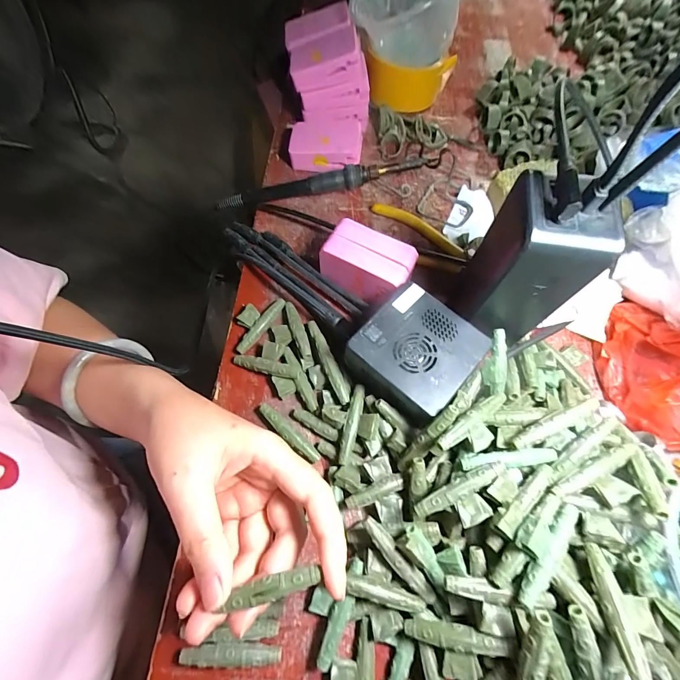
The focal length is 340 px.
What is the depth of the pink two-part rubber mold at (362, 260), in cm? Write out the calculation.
Edge pixels: (323, 243), (408, 280)
True span across the view ≈ 7.6 cm
Span in the image = √((408 - 323)² + (280 - 243)²) = 93 px
Depth = focal length × true span / span in the image = 340 × 7.6 / 93 = 27.8 cm
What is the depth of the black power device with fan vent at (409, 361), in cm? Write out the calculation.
Edge pixels: (366, 319), (457, 391)
True span across the view ≈ 8.2 cm
Span in the image = √((457 - 366)² + (391 - 319)²) = 116 px
Depth = focal length × true span / span in the image = 340 × 8.2 / 116 = 24.0 cm
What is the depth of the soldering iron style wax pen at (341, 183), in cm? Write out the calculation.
Edge pixels: (216, 204), (440, 159)
True span across the view ≈ 22.4 cm
Span in the image = √((440 - 216)² + (204 - 159)²) = 228 px
Depth = focal length × true span / span in the image = 340 × 22.4 / 228 = 33.4 cm
